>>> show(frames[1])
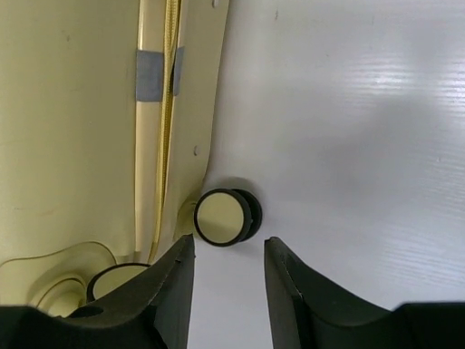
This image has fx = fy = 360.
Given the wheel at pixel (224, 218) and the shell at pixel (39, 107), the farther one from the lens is the wheel.
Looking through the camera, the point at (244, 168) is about 35.9 centimeters away.
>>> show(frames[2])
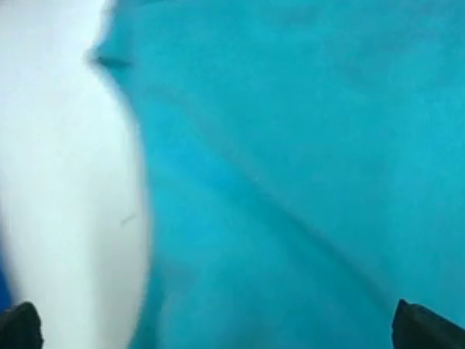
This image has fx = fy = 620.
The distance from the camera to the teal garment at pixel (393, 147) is 22.4 centimeters.
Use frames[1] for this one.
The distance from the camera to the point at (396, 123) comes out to 28.9 centimeters.
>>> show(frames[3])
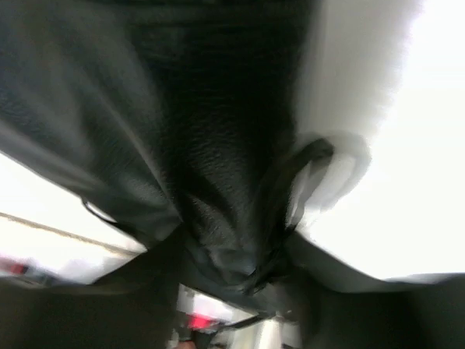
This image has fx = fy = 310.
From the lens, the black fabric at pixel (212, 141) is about 9.3 centimeters away.
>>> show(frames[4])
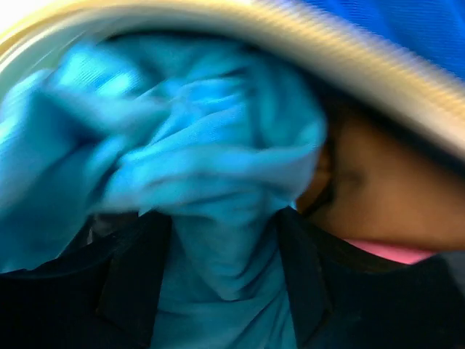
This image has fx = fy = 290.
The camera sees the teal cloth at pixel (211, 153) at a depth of 9.3 centimeters.
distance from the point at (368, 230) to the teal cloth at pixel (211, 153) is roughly 6.6 centimeters
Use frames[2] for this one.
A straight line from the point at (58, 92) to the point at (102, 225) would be 5.6 centimeters long.
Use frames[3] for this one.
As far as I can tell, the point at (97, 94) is 9.7 centimeters from the camera.
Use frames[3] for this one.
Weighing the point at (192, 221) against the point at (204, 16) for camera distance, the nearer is the point at (204, 16).
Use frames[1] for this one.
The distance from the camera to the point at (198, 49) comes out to 28.8 centimeters.
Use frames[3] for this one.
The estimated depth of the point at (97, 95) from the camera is 9.7 centimeters.
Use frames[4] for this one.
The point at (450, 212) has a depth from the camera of 9.6 centimeters.
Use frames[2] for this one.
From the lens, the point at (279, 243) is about 23.0 centimeters away.
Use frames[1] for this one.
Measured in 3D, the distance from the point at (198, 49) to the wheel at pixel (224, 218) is 14.5 centimeters.
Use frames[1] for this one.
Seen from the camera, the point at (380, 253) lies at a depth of 31.8 centimeters.
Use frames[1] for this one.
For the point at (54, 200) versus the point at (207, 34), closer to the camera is the point at (54, 200).
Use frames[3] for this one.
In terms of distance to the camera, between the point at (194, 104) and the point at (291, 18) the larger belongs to the point at (194, 104).
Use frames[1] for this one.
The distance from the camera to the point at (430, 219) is 29.4 centimeters.
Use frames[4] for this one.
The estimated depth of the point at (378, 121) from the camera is 10.1 centimeters.
